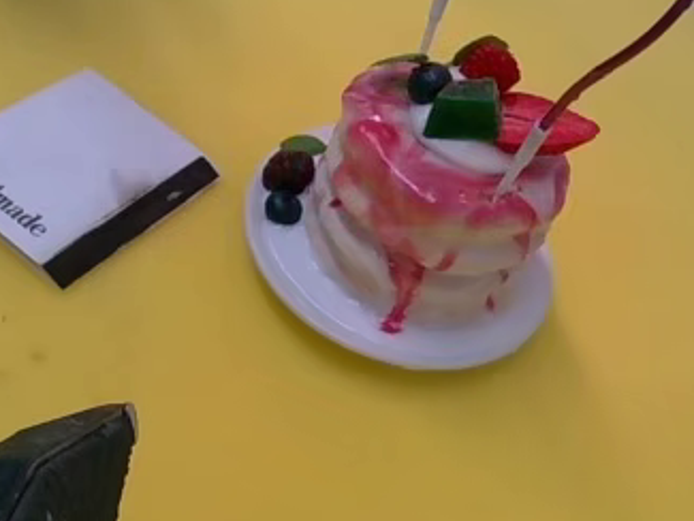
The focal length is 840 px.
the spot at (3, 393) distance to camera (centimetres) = 24.9
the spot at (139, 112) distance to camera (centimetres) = 33.6
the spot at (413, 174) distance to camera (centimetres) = 25.0
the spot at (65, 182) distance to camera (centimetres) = 30.3
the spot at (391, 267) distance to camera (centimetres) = 27.1
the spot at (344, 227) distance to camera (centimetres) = 27.4
